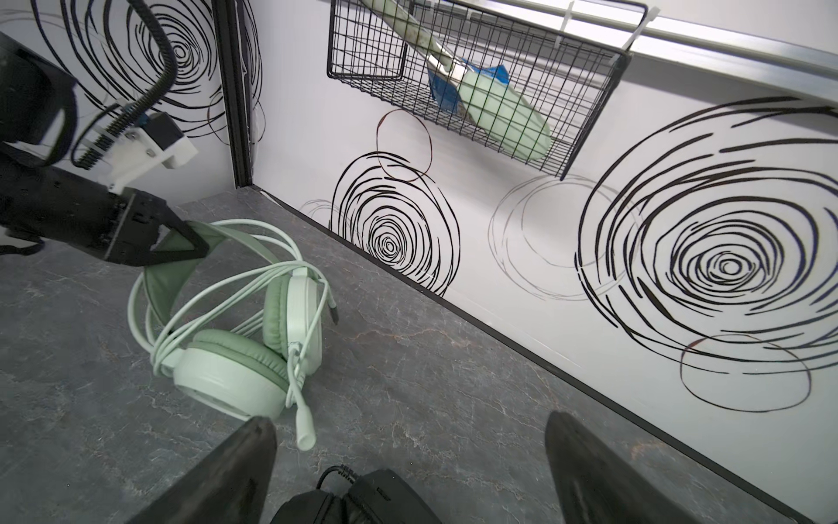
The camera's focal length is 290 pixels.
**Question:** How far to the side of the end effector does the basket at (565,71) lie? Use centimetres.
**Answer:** right 18.8cm

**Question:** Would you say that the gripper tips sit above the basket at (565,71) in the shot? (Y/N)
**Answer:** N

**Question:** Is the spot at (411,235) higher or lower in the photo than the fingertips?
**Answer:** higher

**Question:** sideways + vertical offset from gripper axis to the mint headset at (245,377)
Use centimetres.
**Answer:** left 12.4cm; down 9.0cm

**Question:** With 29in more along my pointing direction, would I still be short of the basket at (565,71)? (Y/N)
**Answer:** N

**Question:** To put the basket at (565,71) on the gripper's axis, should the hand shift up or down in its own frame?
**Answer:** up

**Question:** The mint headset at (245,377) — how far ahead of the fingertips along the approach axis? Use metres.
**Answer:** 0.104m

